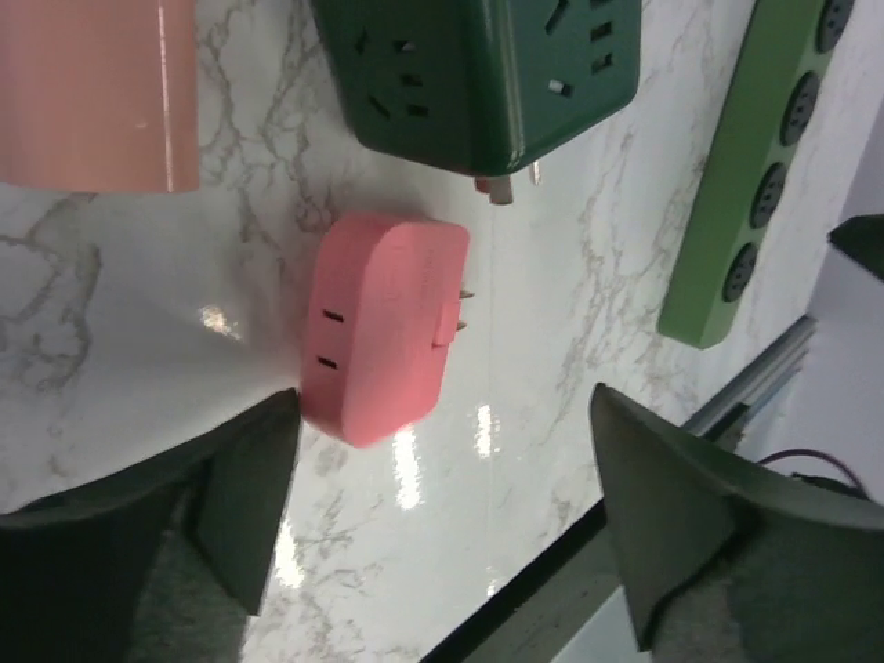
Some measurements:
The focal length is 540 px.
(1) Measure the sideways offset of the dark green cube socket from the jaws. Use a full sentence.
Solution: Measured sideways from the fingers, the position of the dark green cube socket is 0.7 cm right.
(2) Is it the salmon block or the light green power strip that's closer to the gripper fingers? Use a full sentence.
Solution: Between the salmon block and the light green power strip, the closer to the fingers is the salmon block.
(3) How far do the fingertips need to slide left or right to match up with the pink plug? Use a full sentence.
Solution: Seen from the wrist camera, the pink plug is offset from the fingertips by 1.6 cm left.
